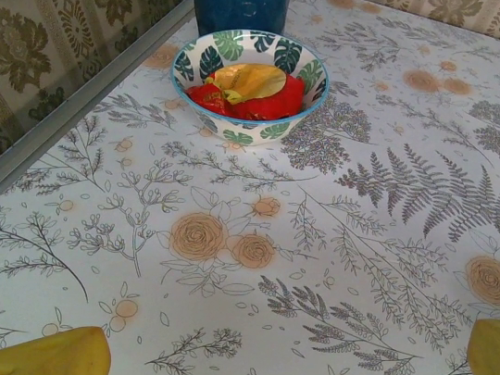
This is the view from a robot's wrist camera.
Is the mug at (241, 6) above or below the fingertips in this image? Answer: above
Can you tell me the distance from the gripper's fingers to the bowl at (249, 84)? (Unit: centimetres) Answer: 24 centimetres
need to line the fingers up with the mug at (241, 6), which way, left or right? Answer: left
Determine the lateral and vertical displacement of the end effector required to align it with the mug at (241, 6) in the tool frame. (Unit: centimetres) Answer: left: 4 centimetres / up: 9 centimetres
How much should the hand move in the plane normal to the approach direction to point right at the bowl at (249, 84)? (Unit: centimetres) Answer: left: 3 centimetres / up: 4 centimetres
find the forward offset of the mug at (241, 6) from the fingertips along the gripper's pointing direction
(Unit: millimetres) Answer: 276 millimetres
